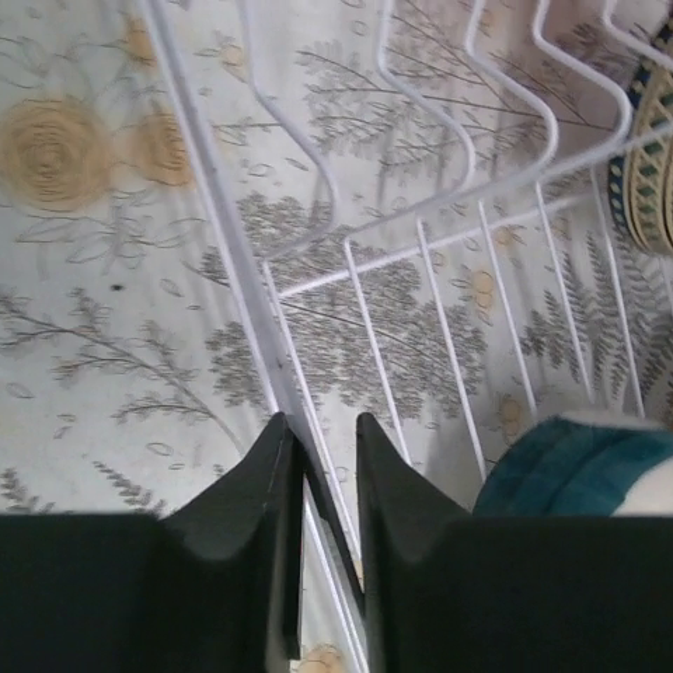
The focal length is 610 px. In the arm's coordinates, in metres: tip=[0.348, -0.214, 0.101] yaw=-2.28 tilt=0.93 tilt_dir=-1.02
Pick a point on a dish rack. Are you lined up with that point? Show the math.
Dish rack: pixel (260, 297)
Spot straight below the gripper: (246, 389)
Offset right in the picture ≈ 0.006 m
Offset up in the picture ≈ 0.035 m
Picture right, in the arm's axes = (cos(yaw), sin(yaw)) = (cos(-2.28), sin(-2.28)) = (-0.651, -0.759)
Picture up, in the arm's axes = (-sin(yaw), cos(yaw)) = (0.759, -0.651)
Move = offset right × picture right + offset up × picture up = 0.006 × (-0.651, -0.759) + 0.035 × (0.759, -0.651) = (0.023, -0.027) m
Goal = tip + move = (0.348, -0.214) + (0.023, -0.027) = (0.371, -0.241) m
Distance to move = √(0.023² + (-0.027)²) = 0.035 m
Lined up (within 0.02 m)? 0.035 ≥ 0.02, so no
